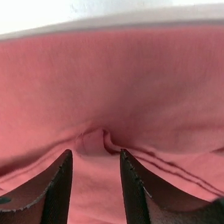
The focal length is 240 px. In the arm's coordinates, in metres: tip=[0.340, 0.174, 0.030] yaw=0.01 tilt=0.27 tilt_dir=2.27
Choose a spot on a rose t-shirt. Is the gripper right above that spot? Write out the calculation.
Rose t-shirt: at (94, 79)
Going straight down, the gripper lands at: (98, 141)
Error right in the image ≈ -0.004 m
Error up in the image ≈ 0.041 m
Image right, in the arm's axes = (cos(yaw), sin(yaw)) = (cos(0.01), sin(0.01)) = (1.000, 0.010)
Image up, in the arm's axes = (-sin(yaw), cos(yaw)) = (-0.010, 1.000)
Move = error right × image right + error up × image up = -0.004 × (1.000, 0.010) + 0.041 × (-0.010, 1.000) = (-0.004, 0.041) m
New position = tip + move = (0.340, 0.174) + (-0.004, 0.041) = (0.336, 0.215) m
Distance to move = √((-0.004)² + 0.041²) = 0.041 m
Lined up (within 0.02 m)? 0.041 ≥ 0.02, so no
